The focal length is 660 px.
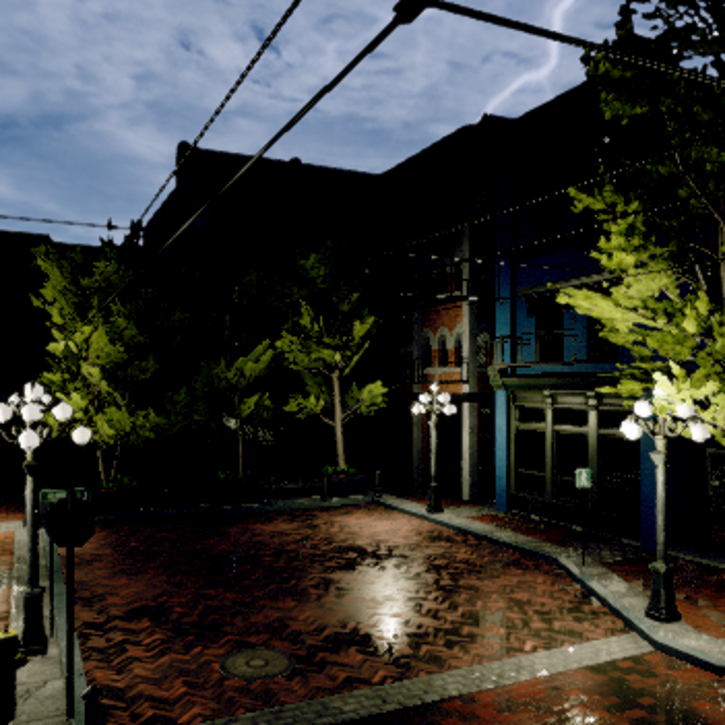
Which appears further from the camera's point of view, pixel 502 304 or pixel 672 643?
pixel 502 304

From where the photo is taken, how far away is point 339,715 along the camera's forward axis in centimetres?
749

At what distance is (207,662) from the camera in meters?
8.84

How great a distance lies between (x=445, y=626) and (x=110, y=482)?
37.8 feet

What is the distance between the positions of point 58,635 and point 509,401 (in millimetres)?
13682

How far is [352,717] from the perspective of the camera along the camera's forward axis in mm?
7455

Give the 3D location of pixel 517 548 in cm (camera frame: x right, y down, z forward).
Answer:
(345, 427, 1529)

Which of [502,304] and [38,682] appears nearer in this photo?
[38,682]

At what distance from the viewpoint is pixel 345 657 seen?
9.13m

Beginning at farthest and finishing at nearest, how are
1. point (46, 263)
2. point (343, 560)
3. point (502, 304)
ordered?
point (502, 304), point (46, 263), point (343, 560)

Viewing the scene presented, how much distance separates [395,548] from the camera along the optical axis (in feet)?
50.5

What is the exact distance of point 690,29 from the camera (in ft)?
33.3

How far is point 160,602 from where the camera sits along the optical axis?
1124 cm

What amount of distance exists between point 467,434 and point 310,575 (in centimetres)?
964

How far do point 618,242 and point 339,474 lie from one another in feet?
45.6

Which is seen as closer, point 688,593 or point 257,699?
point 257,699

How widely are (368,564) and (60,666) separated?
7.00 m

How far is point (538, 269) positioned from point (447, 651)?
39.7 ft

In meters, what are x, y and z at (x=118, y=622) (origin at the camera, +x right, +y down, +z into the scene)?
(-3.95, 4.19, 10.19)

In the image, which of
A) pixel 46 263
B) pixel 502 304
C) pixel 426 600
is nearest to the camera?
pixel 426 600

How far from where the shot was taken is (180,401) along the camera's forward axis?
19.2 meters

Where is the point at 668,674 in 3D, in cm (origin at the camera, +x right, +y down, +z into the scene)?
(398, 413, 893)

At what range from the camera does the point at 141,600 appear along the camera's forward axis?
11.3 meters
